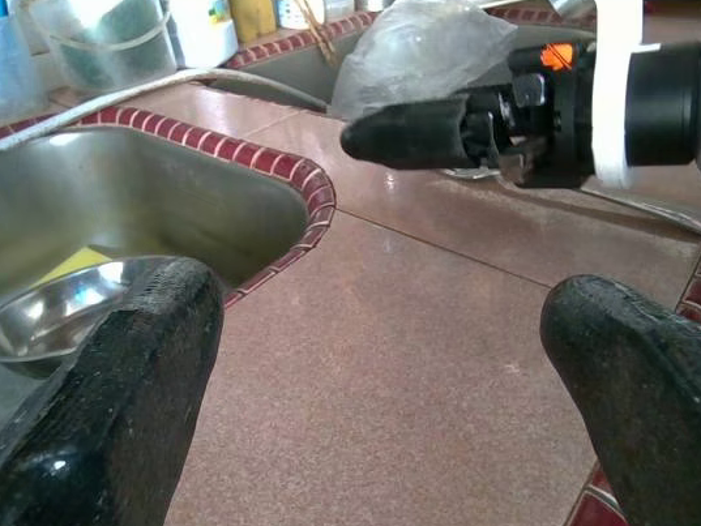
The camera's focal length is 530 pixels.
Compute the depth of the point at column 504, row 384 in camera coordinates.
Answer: 6.9 inches.
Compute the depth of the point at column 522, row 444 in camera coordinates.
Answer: 6.2 inches.
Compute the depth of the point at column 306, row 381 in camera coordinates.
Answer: 7.2 inches.
